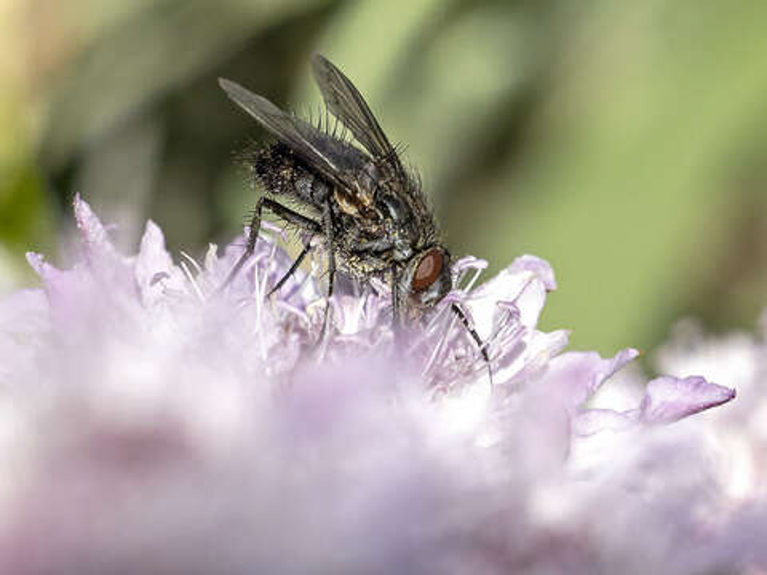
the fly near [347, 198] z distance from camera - 7.1 cm
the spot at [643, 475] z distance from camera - 5.5 cm
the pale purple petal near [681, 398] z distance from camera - 6.2 cm
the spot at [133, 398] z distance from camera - 4.7 cm
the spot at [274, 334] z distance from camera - 6.5 cm
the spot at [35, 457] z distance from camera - 4.6 cm
